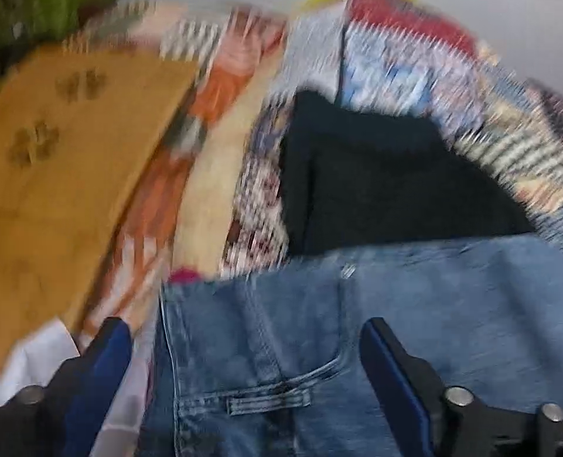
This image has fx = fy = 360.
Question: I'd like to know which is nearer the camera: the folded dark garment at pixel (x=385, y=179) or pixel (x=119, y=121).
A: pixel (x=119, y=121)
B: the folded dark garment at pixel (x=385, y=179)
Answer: B

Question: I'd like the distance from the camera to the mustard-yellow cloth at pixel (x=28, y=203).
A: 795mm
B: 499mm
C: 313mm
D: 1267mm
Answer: C

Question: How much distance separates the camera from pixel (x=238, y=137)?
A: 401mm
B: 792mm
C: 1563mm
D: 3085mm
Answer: A

